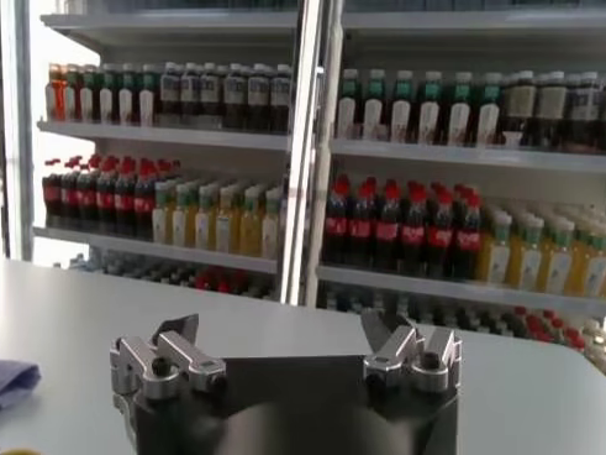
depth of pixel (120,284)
67.7 centimeters
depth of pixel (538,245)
107.6 centimeters
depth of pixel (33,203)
205.0 centimeters
